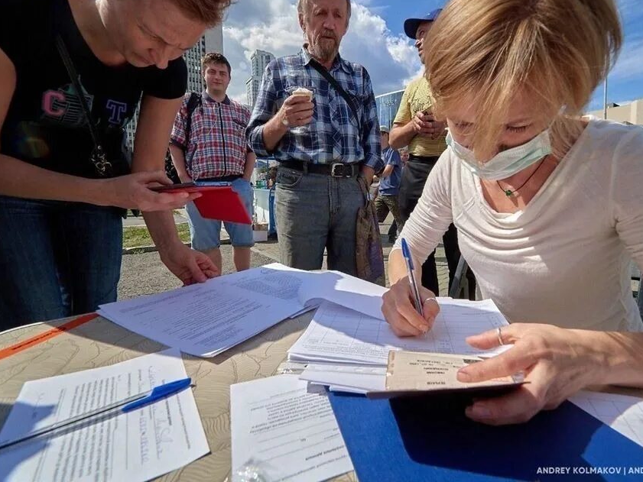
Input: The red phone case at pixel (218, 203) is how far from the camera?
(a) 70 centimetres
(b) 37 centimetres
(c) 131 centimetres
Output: a
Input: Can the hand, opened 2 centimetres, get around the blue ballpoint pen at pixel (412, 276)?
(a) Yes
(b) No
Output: a
